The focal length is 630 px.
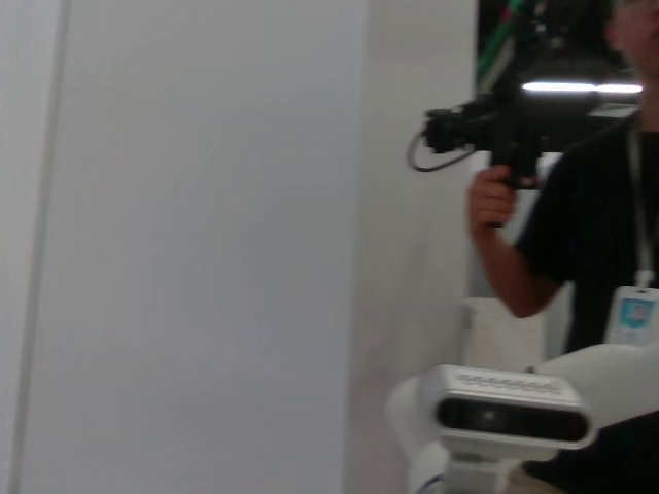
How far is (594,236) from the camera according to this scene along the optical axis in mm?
957

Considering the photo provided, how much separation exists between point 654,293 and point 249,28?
2.152ft

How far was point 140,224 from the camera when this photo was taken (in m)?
0.795

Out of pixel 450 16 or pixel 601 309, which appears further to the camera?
pixel 450 16

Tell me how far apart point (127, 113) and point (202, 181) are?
0.132m

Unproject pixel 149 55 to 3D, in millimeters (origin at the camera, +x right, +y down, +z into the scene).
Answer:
(-225, -254, 822)

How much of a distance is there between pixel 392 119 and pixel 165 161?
2.774 feet

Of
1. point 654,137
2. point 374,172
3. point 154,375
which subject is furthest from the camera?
point 374,172

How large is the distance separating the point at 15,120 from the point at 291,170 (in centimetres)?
33.0

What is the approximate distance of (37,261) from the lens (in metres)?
0.781

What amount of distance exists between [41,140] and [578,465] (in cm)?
87.6

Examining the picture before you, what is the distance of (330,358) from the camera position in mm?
779

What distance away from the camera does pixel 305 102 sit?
0.819 metres

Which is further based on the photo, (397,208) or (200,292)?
(397,208)

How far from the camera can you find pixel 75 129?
808mm

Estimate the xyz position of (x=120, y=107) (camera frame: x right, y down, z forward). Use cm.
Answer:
(-25.9, -18.3, 81.3)

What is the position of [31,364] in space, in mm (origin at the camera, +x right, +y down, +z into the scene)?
(-353, 140, 768)

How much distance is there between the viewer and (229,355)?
2.544 ft

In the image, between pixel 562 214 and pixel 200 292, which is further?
pixel 562 214

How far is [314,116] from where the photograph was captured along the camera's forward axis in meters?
0.817

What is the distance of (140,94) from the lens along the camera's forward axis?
0.816m

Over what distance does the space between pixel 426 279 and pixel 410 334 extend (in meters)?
0.147

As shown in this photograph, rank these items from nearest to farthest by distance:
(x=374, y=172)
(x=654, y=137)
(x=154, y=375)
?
(x=154, y=375) → (x=654, y=137) → (x=374, y=172)
